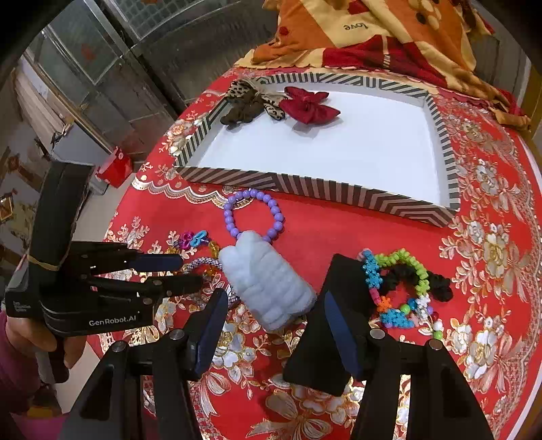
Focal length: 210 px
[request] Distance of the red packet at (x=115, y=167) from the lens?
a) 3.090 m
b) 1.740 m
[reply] b
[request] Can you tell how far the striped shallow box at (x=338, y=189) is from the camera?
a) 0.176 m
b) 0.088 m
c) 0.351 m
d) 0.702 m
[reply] a
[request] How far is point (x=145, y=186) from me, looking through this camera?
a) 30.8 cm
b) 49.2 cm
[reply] a
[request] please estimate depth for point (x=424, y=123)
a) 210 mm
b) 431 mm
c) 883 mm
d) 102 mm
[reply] a
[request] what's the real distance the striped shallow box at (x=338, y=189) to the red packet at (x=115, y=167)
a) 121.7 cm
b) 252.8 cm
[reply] b
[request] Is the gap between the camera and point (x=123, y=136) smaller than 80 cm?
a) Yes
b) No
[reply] b
